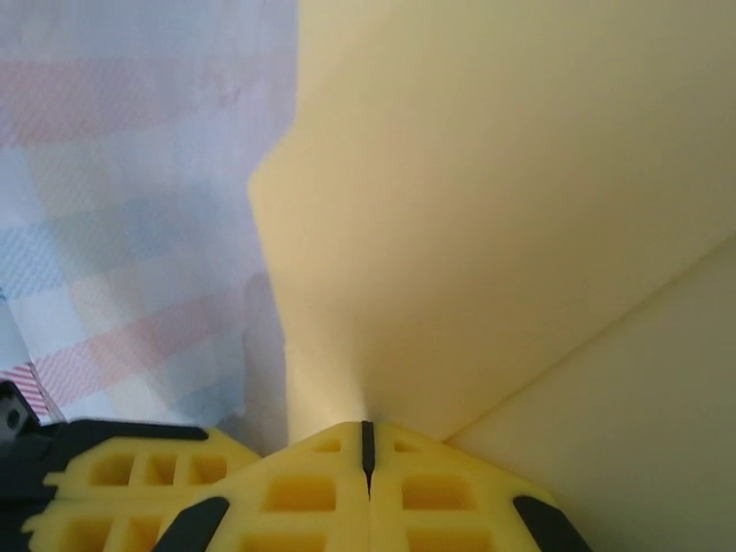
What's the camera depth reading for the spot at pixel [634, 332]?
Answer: Roughly 5.2 cm
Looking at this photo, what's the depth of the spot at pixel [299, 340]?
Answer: Roughly 10.2 cm
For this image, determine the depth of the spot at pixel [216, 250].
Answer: Roughly 11.6 cm
